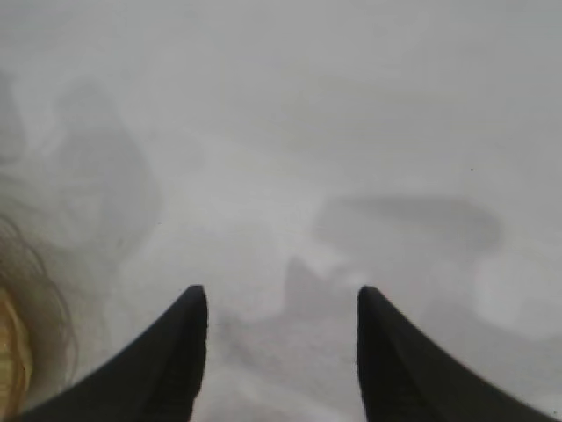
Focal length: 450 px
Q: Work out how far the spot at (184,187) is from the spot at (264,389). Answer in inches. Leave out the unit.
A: 4.4
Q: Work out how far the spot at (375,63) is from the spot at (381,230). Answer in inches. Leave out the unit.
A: 3.4
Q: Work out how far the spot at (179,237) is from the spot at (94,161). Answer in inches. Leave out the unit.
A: 2.9
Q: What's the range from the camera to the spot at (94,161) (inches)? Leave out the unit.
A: 10.6
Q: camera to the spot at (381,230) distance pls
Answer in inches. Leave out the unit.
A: 8.5
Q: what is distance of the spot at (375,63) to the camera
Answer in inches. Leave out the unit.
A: 9.1
